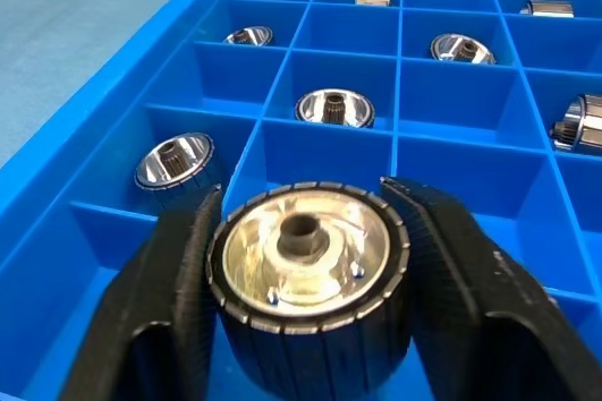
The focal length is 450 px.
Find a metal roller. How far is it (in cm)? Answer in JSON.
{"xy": [308, 261], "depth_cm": 8.2}
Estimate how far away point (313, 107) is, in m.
0.199
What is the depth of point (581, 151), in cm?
17.5
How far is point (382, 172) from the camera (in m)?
0.171
